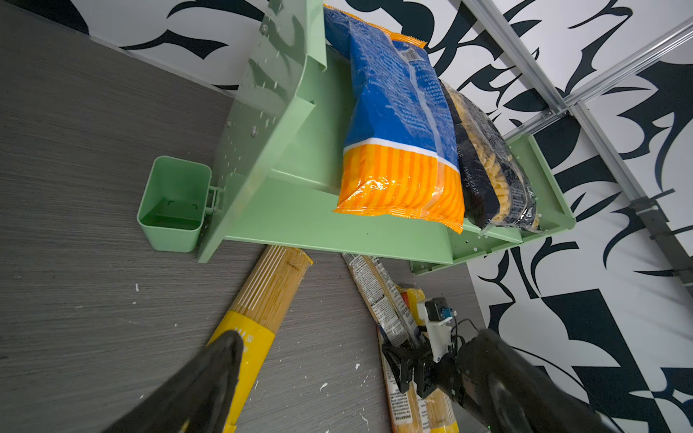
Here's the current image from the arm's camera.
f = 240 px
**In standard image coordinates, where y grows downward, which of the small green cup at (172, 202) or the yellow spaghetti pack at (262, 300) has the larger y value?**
the yellow spaghetti pack

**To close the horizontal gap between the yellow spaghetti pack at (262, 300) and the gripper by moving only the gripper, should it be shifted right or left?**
left

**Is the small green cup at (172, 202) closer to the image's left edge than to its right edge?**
yes

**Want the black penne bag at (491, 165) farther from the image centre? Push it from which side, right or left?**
left

